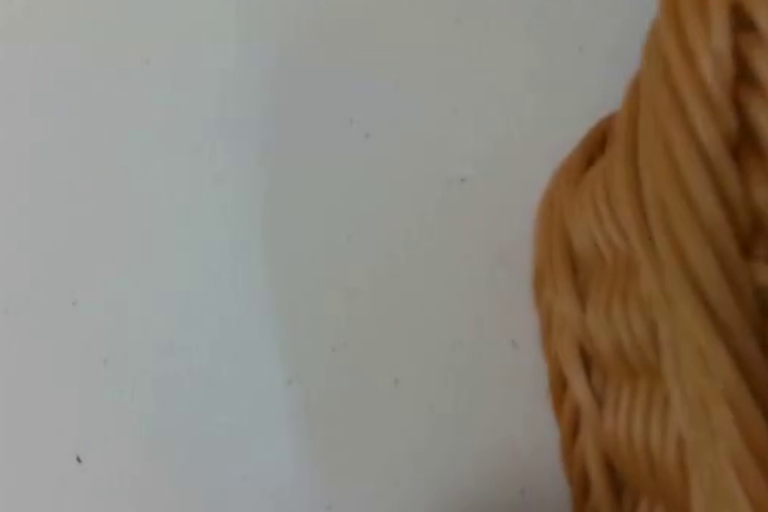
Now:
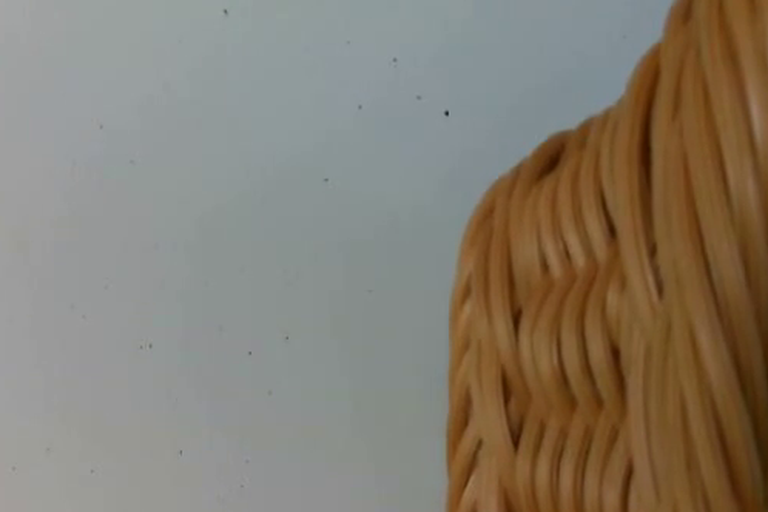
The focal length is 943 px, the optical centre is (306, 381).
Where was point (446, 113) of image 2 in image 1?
out of view
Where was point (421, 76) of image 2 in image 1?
out of view
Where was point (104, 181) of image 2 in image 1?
out of view
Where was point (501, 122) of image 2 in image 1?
out of view
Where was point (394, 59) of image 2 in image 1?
out of view
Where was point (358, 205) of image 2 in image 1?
out of view
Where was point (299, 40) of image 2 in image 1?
out of view
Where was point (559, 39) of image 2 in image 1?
out of view
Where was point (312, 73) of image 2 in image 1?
out of view
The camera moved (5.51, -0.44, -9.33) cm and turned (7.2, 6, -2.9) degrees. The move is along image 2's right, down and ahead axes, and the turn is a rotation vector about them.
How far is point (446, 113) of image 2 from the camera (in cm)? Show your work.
Match in image 1: out of view, so can't triangulate
Estimated depth ≈ 33.4 cm
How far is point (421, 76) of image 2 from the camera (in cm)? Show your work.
Match in image 1: out of view, so can't triangulate
Estimated depth ≈ 33.0 cm
